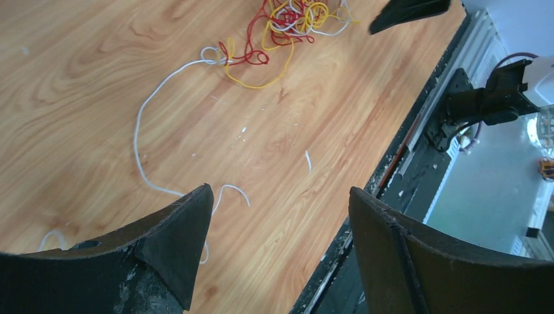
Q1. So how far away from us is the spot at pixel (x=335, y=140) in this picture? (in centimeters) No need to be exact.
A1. 43 cm

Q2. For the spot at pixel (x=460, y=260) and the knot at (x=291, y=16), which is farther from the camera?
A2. the knot at (x=291, y=16)

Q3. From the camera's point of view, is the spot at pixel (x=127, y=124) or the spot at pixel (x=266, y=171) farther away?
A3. the spot at pixel (x=266, y=171)

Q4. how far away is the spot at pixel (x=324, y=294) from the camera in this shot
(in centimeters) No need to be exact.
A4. 41 cm

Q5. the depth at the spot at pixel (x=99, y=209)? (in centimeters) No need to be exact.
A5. 28 cm

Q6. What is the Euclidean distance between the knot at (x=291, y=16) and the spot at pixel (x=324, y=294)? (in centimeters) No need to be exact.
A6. 40 cm

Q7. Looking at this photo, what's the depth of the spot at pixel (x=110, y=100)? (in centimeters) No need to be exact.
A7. 28 cm

